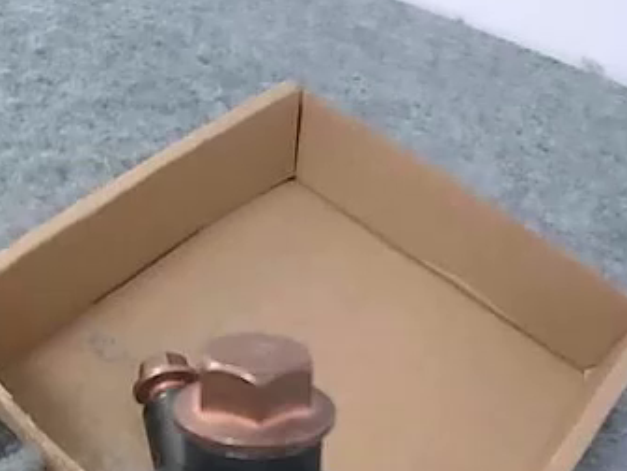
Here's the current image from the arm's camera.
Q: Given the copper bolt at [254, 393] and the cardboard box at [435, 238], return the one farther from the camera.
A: The cardboard box.
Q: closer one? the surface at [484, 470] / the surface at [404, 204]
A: The surface at [484, 470].
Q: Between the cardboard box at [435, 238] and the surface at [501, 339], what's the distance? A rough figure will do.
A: 0.05 metres.
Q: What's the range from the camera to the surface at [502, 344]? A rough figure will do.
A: 0.31 metres.
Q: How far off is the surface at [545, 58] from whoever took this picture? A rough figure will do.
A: 0.46 metres.
